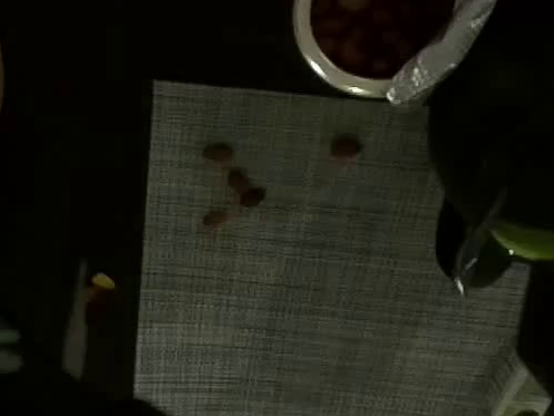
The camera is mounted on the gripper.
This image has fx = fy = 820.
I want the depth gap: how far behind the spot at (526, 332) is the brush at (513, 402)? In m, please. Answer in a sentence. Seen from the camera, the brush at (513, 402) lies further off than the spot at (526, 332) by about 0.401 metres.
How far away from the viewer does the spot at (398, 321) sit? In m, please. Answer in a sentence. In this image, the depth of the spot at (398, 321) is roughly 0.572 metres.
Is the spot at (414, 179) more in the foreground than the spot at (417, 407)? Yes.
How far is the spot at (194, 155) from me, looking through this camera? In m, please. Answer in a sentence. Seen from the camera, the spot at (194, 155) lies at a depth of 0.501 metres.
